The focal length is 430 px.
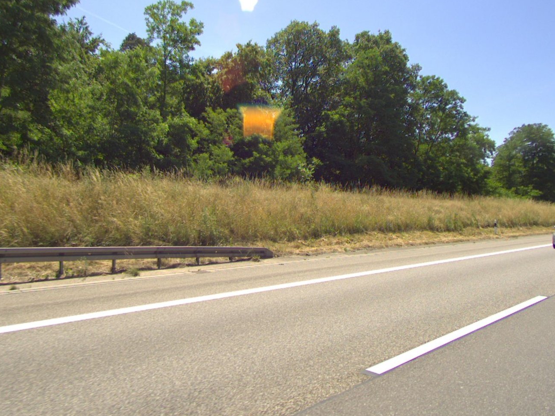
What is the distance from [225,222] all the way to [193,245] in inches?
149

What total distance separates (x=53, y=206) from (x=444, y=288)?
32.8ft

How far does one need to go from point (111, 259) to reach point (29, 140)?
41.1 feet

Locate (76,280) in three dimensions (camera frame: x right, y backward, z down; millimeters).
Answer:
(-4406, -8898, 1527)

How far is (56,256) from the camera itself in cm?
913

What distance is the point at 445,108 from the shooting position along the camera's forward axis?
196 feet

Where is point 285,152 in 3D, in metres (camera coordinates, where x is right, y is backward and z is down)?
(0.66, -37.86, -4.65)

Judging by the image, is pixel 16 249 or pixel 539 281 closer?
pixel 16 249

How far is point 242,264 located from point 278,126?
2592 centimetres

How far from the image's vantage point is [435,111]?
63.7 meters

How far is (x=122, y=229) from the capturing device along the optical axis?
12.5 meters

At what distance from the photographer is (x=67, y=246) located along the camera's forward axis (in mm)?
9309

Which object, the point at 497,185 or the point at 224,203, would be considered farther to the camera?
the point at 497,185

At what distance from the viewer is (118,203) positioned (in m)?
13.0

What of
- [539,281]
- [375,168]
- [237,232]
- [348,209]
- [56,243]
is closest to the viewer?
[539,281]

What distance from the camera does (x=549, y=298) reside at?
8206mm

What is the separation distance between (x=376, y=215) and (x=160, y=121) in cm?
1323

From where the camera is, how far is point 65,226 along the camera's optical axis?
1124 centimetres

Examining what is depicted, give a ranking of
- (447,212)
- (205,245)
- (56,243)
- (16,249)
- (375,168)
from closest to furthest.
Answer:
(16,249), (56,243), (205,245), (447,212), (375,168)

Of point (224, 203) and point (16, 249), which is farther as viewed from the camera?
point (224, 203)

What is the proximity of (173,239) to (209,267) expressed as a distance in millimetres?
2645

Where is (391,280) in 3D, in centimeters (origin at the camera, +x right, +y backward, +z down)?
(249, -979, 155)

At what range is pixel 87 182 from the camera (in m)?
13.1
